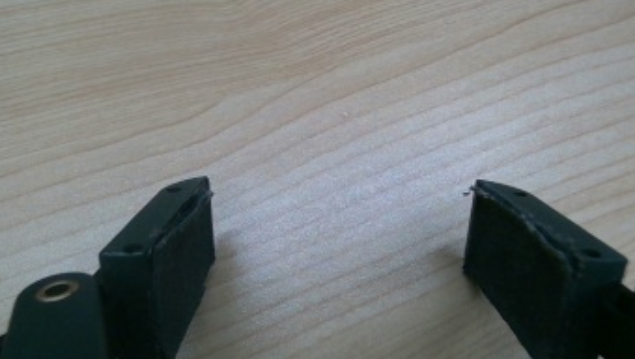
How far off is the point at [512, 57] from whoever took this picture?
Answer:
14.6 cm
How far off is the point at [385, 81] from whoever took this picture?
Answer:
13.8 cm
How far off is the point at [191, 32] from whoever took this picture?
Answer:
14.7 cm
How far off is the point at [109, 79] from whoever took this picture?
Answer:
13.4 cm
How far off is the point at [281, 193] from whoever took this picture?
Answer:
11.5 cm
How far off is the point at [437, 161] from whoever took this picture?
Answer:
12.3 cm
